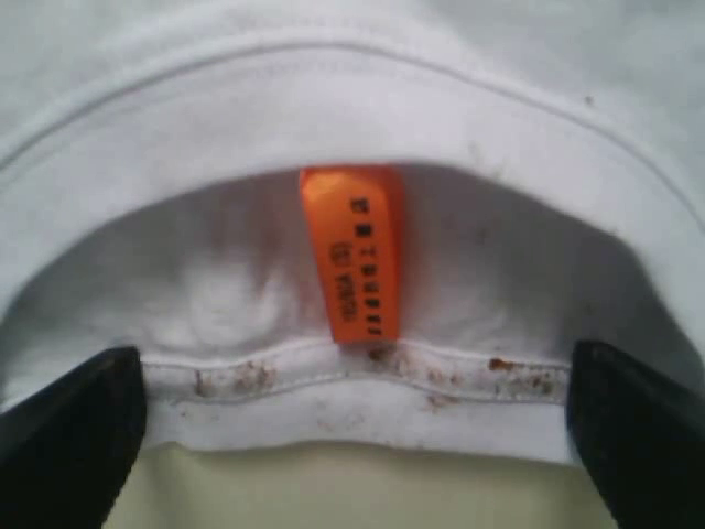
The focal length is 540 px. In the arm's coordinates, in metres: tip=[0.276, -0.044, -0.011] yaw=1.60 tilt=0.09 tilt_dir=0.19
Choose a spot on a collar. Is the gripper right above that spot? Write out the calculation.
Collar: pixel (353, 386)
Going straight down, the gripper lands at: (357, 384)
Error right in the image ≈ -0.001 m
Error up in the image ≈ 0.003 m
Image right, in the arm's axes = (cos(yaw), sin(yaw)) = (cos(1.60), sin(1.60)) = (-0.029, 1.000)
Image up, in the arm's axes = (-sin(yaw), cos(yaw)) = (-1.000, -0.029)
Move = error right * image right + error up * image up = -0.001 * (-0.029, 1.000) + 0.003 * (-1.000, -0.029) = (-0.003, -0.001) m
New position = tip + move = (0.276, -0.044) + (-0.003, -0.001) = (0.273, -0.045) m
Length of the move = sqrt((-0.003)^2 + (-0.001)^2) = 0.003 m
Lined up (within 0.02 m)? 0.003 < 0.02, so yes
